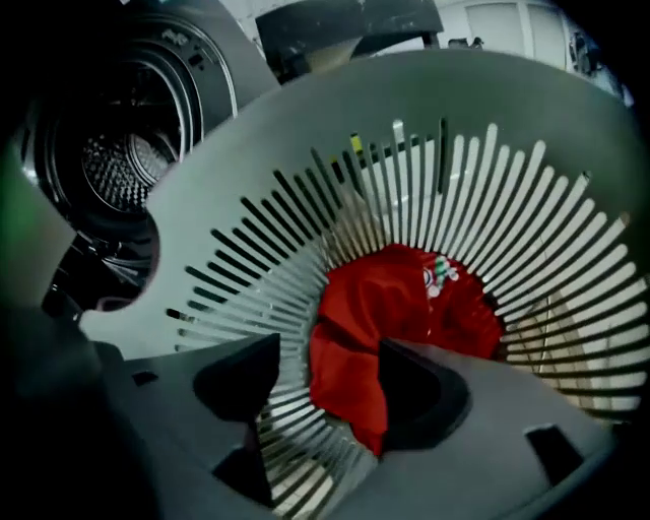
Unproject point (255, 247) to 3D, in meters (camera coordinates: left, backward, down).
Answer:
(0.078, -0.159, -0.014)

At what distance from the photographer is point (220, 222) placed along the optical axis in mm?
124

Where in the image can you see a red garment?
(396, 305)

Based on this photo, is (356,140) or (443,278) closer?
(356,140)

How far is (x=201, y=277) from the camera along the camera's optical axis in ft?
0.393

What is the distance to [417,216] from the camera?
0.171m

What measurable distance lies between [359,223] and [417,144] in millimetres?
115

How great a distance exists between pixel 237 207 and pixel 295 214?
2.50 inches

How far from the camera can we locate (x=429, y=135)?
3.83 inches

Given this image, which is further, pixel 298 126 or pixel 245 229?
pixel 245 229

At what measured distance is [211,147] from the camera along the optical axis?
91 mm

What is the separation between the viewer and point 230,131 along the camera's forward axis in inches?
3.58

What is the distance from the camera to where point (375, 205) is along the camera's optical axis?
0.177 meters

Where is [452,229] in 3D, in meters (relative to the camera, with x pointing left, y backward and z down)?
(-0.155, -0.155, -0.038)

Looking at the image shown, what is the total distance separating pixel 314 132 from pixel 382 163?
2.83 inches

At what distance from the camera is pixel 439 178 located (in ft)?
0.409

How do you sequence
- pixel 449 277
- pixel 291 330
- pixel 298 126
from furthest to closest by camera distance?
pixel 291 330 > pixel 449 277 > pixel 298 126

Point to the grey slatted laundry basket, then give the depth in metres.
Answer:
(305, 183), 0.147 metres

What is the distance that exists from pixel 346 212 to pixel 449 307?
0.183 metres
